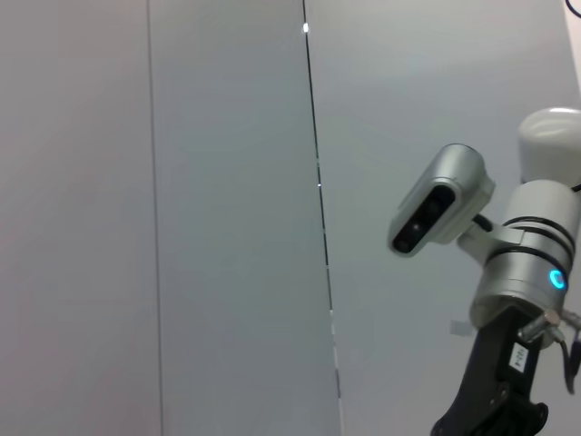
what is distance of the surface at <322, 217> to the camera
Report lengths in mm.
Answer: 887 millimetres
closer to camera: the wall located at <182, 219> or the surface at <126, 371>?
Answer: The surface at <126, 371>
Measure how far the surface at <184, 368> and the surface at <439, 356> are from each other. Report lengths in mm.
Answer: 404 millimetres
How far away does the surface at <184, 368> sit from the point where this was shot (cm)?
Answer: 58.8 centimetres
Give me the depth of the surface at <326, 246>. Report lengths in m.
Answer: 0.885 metres
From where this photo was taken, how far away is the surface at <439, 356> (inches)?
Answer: 32.0 inches
